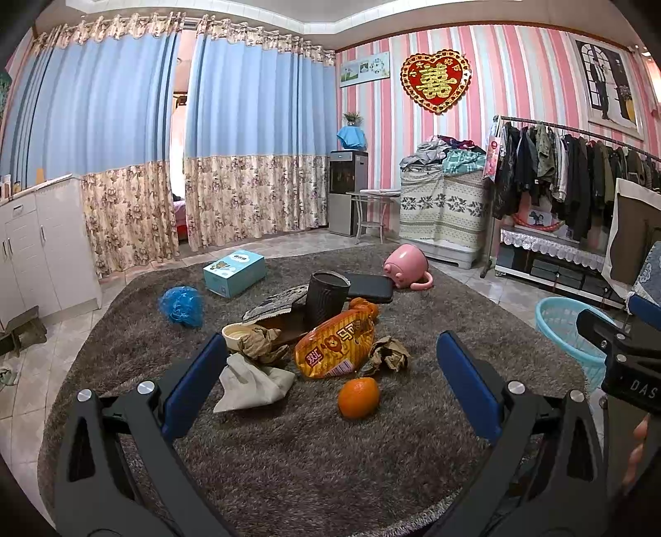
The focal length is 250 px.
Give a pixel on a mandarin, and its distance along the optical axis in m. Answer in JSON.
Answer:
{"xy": [359, 397], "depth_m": 0.213}

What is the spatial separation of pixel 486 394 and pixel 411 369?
22.9 centimetres

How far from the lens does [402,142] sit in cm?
257.1

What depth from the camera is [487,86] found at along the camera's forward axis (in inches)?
66.91

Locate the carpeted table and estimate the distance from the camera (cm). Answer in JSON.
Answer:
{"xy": [289, 446], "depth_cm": 18.1}

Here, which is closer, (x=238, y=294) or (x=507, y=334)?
(x=507, y=334)

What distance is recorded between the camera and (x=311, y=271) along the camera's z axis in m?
0.543

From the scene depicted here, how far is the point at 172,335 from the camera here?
31.9 centimetres

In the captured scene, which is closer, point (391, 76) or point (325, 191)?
point (391, 76)

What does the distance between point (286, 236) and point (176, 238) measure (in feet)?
4.186

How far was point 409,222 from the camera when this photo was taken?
2266 millimetres

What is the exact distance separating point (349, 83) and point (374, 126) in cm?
76.2

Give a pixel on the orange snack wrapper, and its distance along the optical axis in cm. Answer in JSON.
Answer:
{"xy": [336, 345], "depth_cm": 28.3}

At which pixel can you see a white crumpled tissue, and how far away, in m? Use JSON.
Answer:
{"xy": [252, 382], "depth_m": 0.225}

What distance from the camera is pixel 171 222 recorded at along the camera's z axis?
6.553 ft

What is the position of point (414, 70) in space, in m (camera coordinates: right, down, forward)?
(0.950, -2.154, 2.151)

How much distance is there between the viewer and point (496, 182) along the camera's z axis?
1.595 meters

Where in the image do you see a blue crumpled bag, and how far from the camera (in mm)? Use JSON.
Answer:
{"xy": [181, 306], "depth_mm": 329}

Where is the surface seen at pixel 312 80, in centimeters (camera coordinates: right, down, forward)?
(-22.4, -229.8, 262.8)

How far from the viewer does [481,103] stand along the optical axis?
5.970 feet

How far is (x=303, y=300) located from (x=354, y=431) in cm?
20.1

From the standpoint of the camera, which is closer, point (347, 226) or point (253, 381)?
point (253, 381)
